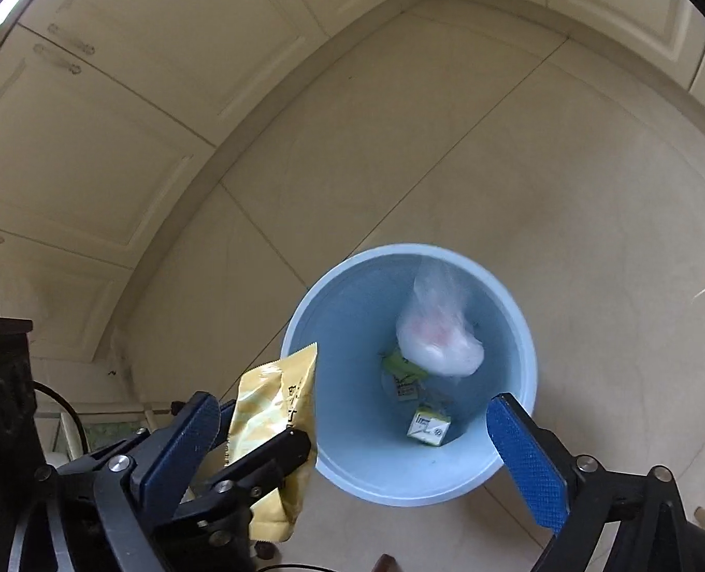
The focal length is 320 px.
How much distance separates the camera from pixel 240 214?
74.6 cm

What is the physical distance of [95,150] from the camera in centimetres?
48.4

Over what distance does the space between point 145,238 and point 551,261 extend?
3.068 ft

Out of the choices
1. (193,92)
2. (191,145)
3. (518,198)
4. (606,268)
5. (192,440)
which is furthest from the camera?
(191,145)

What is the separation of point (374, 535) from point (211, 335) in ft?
1.867

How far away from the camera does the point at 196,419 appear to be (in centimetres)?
8.6

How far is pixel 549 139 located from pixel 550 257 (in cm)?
24.6

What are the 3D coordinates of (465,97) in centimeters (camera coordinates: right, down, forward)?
(24.5, -41.4, 58.2)

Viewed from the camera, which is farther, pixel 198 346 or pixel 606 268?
pixel 198 346

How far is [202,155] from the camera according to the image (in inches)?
27.88

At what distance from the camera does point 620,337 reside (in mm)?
383

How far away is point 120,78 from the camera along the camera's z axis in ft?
1.379

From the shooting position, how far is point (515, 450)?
8.5 cm

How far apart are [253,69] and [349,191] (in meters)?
0.414

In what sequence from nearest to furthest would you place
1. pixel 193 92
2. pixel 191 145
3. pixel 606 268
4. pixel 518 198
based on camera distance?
1. pixel 606 268
2. pixel 518 198
3. pixel 193 92
4. pixel 191 145

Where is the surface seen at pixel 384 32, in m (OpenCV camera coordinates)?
(0.094, -0.738, 0.713)

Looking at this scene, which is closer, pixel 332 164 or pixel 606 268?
pixel 606 268

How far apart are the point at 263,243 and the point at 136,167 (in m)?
0.374

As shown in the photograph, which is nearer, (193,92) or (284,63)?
(193,92)

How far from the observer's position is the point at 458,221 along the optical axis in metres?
0.539

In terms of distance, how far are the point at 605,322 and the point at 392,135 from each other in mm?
547

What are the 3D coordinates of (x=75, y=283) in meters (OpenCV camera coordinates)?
(-0.745, -0.019, 0.625)

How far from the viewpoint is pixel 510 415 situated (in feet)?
0.299
